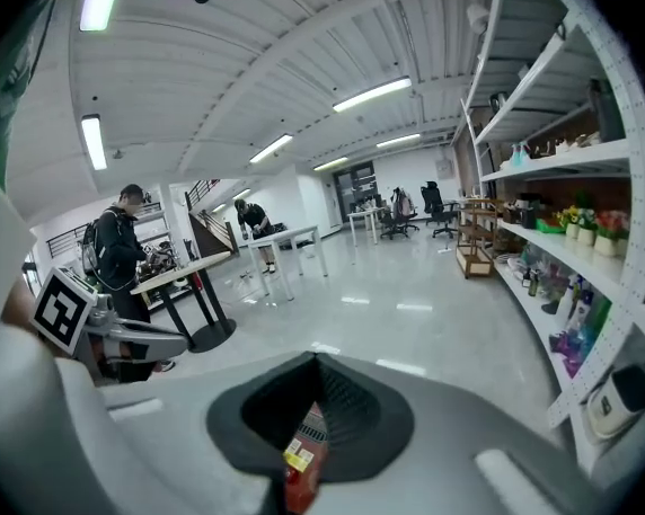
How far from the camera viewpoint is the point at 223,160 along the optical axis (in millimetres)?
3542

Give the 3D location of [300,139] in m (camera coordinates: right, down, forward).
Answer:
(-0.509, -2.862, 3.663)

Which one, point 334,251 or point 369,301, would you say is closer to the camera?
point 369,301

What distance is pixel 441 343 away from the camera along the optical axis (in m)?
0.857

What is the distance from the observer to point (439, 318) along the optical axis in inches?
42.23

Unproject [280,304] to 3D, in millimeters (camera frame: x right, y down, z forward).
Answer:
(-487, 543, 1870)

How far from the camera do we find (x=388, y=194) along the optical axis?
545.1cm

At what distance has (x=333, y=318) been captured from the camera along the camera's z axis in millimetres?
1407

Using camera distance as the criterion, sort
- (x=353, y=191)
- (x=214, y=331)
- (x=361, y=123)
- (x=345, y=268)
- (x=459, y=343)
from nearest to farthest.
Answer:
(x=459, y=343) → (x=214, y=331) → (x=345, y=268) → (x=361, y=123) → (x=353, y=191)

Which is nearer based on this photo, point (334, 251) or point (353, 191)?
point (334, 251)

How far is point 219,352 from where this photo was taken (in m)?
1.184

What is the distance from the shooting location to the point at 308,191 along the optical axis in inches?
210.57

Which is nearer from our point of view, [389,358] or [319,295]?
[389,358]

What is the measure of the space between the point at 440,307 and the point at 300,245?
184.82 inches

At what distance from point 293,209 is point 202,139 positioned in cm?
335.9

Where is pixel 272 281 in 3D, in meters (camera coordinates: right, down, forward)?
(-0.839, 0.392, 2.745)

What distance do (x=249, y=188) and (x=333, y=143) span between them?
3205 mm

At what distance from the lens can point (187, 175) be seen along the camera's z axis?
10.702 ft

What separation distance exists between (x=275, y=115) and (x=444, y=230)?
12.853ft

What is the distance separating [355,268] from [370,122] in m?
3.531

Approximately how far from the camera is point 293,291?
2159 mm

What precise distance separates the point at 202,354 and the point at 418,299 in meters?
1.999

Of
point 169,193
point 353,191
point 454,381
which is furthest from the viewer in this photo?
point 353,191
